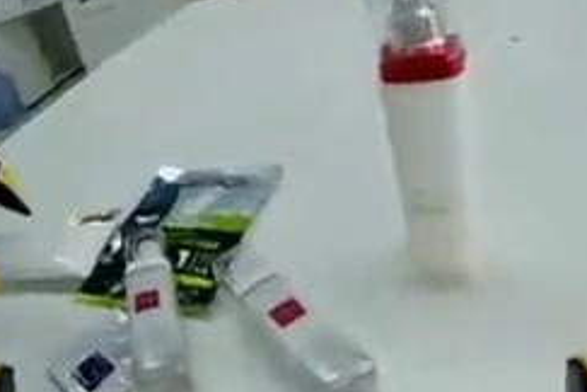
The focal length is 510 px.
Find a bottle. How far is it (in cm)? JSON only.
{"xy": [421, 49], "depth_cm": 20.4}
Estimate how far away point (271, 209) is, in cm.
36.3
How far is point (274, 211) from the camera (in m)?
0.358
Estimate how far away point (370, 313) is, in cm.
25.5
